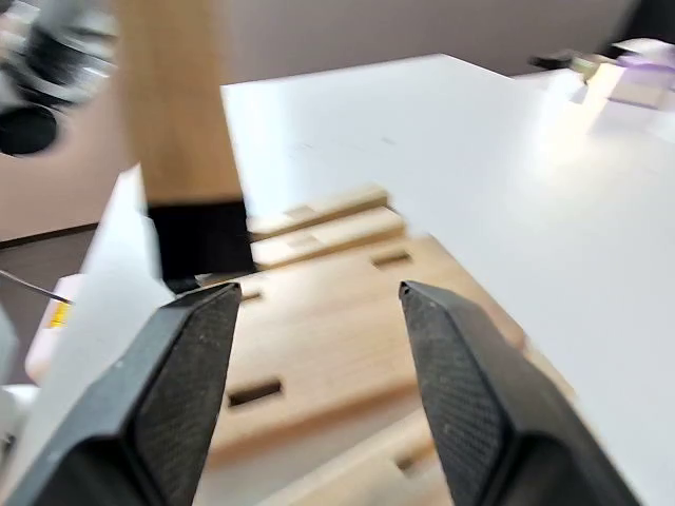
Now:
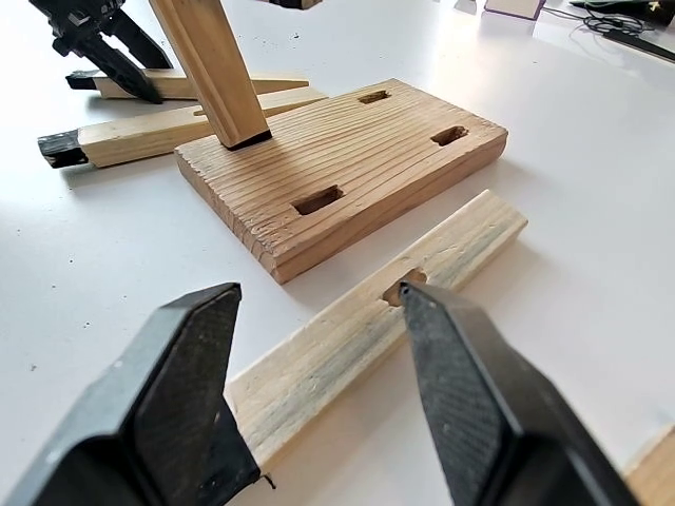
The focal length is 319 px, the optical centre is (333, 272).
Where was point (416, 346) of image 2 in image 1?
on the gripper
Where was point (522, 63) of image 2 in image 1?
[634, 171]
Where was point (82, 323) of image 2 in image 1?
hidden
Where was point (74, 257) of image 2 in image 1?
hidden
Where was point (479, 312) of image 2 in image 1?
on the gripper
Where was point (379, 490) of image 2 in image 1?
out of view
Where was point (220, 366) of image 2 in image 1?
on the gripper
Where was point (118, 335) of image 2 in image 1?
hidden
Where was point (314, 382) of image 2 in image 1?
out of view
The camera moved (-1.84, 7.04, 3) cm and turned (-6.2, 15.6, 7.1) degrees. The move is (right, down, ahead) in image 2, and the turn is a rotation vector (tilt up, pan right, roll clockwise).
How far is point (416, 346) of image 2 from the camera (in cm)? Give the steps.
Same point in image 1: it moves with the camera, so can't triangulate
Depth ~ 9.3 cm
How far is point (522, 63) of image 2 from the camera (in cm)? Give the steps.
Same point in image 1: (634, 171)
Lens distortion: small
With the camera's turn undone = (634, 171) rotated by (6.2, -15.6, -7.1) degrees = (496, 127)
Shift in y = 127 - 63 = 64 px
Pixels from centre = 127 - 272 = -145 px
Depth = (focal length * move down - pixels from centre * move ahead) / shift = (319 * 7.04 - (-145) * 3) / 64 = (2245.76 - (-435)) / 64 = 2680.76 / 64 = 41.9 cm
